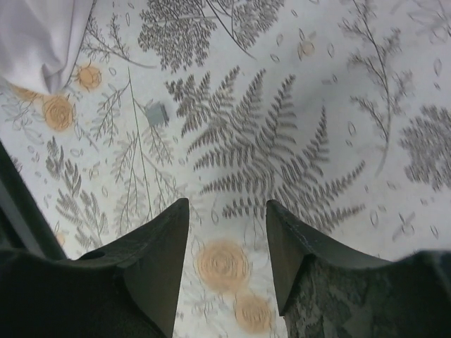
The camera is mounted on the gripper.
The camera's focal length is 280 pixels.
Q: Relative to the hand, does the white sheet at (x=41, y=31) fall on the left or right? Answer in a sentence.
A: The white sheet at (x=41, y=31) lies to the gripper's left.
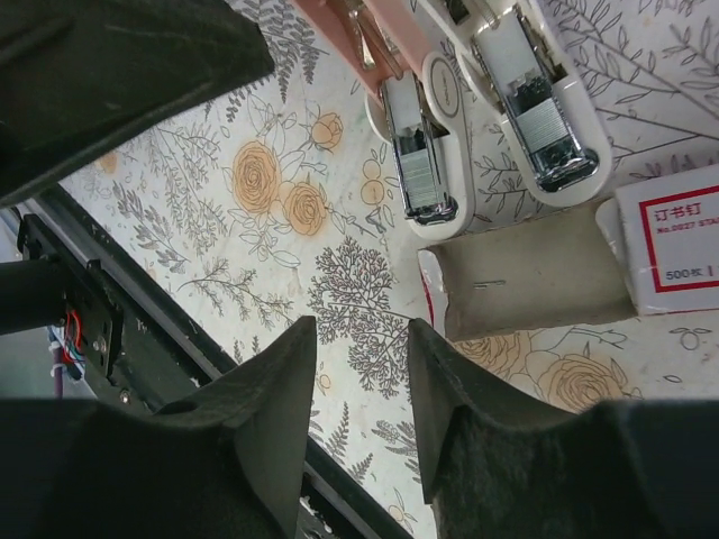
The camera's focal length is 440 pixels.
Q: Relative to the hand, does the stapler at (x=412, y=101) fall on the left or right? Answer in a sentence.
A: The stapler at (x=412, y=101) lies to the gripper's right.
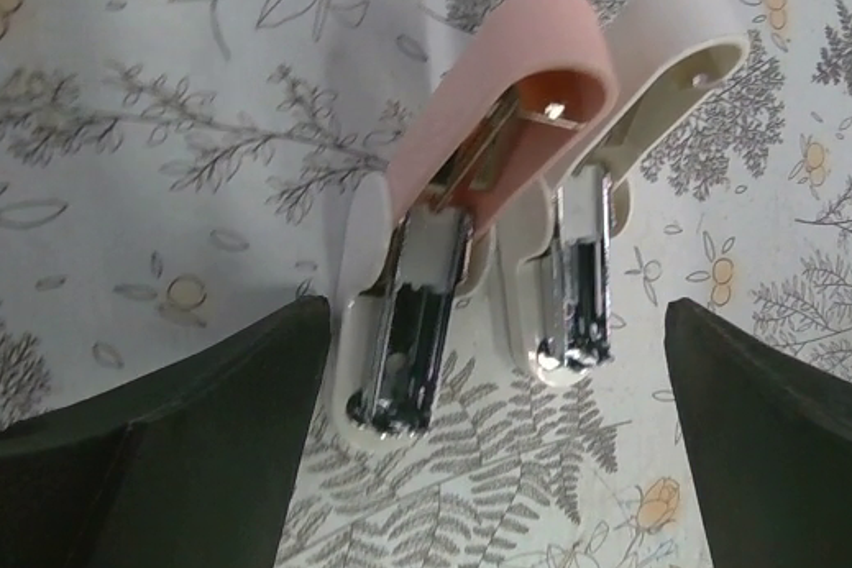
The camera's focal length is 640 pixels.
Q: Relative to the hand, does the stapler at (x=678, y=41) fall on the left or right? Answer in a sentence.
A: The stapler at (x=678, y=41) lies to the gripper's right.
